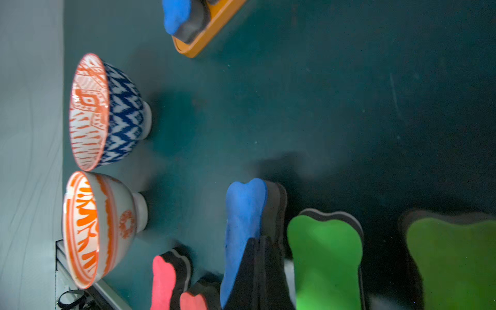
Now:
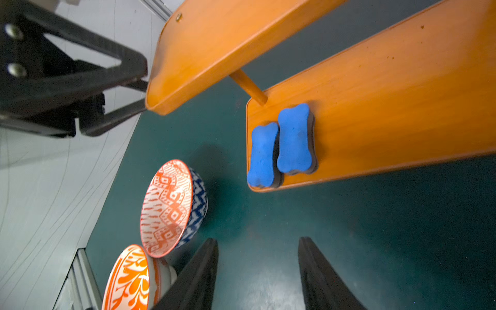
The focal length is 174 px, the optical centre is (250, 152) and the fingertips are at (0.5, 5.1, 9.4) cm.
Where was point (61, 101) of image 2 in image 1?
out of view
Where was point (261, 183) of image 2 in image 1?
[181, 21]
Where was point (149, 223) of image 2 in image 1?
[86, 150]
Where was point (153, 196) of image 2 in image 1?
[81, 122]
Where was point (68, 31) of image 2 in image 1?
out of view
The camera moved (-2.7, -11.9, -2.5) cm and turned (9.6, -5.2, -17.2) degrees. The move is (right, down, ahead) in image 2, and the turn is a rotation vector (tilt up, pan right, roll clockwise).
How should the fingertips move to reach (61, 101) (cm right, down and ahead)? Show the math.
Same point in image 1: out of view, so can't triangulate
Estimated depth ≈ 11.5 cm
Right of the camera ≈ -12.5 cm
Down from the camera ≈ -3.2 cm
Offset = (right, down, depth) − fingertips = (-12.5, -3.2, 11.5) − (0.5, 5.1, 9.4) = (-13.0, -8.3, 2.1) cm
Between the fingers? no
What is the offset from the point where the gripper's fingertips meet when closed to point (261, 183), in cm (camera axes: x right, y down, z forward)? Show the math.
Same point in image 1: (181, 21)
Lens distortion: small
With the camera's turn undone = (181, 21) rotated by (-9.6, 5.2, 17.2) degrees = (237, 54)
Shift in y = 54 − 183 = -129 px
Pixels from centre = 54 − 152 = -98 px
Depth = (focal length × move down − pixels from centre × move ahead) ÷ shift = (174 × (-11.9) − (-98) × (-2.5)) ÷ (-129) = (-2070.6 − 245) ÷ (-129) = -2315.6 ÷ (-129) = 18.0 cm
Right of the camera ≈ 1.1 cm
Down from the camera ≈ 3.0 cm
Offset = (right, down, depth) − fingertips = (1.1, 3.0, 18.0) − (0.5, 5.1, 9.4) = (0.6, -2.1, 8.6) cm
Between the fingers? no
